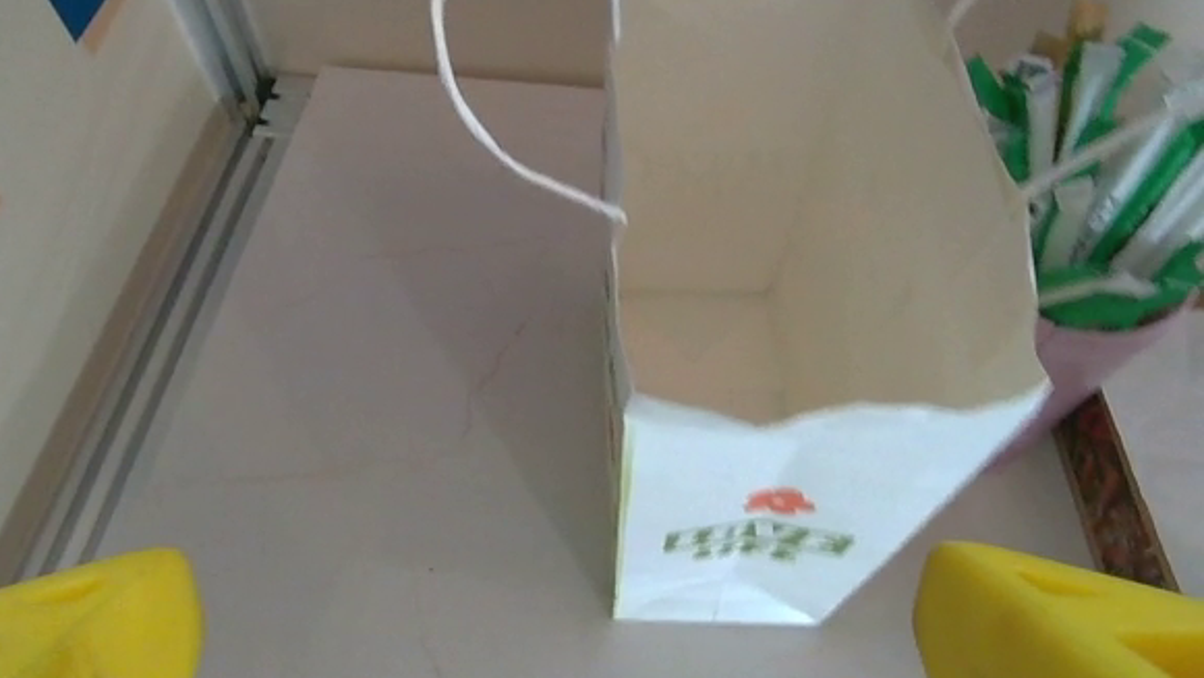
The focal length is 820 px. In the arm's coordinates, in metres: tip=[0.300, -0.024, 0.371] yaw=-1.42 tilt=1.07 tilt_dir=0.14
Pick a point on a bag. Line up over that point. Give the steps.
Bag: at (819, 297)
Going straight down, the gripper lands: below the picture
Error right in the picture: about 0.142 m
Error up in the picture: about 0.218 m
Picture right, in the arm's axes = (cos(yaw), sin(yaw)) = (cos(-1.42), sin(-1.42)) = (0.150, -0.989)
Picture up, in the arm's axes = (-sin(yaw), cos(yaw)) = (0.989, 0.150)
Move = error right * picture right + error up * picture up = 0.142 * (0.150, -0.989) + 0.218 * (0.989, 0.150) = (0.237, -0.108) m
New position = tip + move = (0.300, -0.024) + (0.237, -0.108) = (0.537, -0.132) m
Length of the move = sqrt(0.237^2 + (-0.108)^2) = 0.260 m
Lined up before moving (within 0.02 m)? 0.260 >= 0.02, so no
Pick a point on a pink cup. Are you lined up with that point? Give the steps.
Pink cup: at (1076, 359)
Going straight down, the gripper lands: below the picture
Error right in the picture: about 0.234 m
Error up in the picture: about 0.156 m
Picture right, in the arm's axes = (cos(yaw), sin(yaw)) = (cos(-1.42), sin(-1.42)) = (0.150, -0.989)
Picture up, in the arm's axes = (-sin(yaw), cos(yaw)) = (0.989, 0.150)
Move = error right * picture right + error up * picture up = 0.234 * (0.150, -0.989) + 0.156 * (0.989, 0.150) = (0.189, -0.208) m
New position = tip + move = (0.300, -0.024) + (0.189, -0.208) = (0.489, -0.232) m
Length of the move = sqrt(0.189^2 + (-0.208)^2) = 0.281 m
Lined up (within 0.02 m)? 0.281 >= 0.02, so no
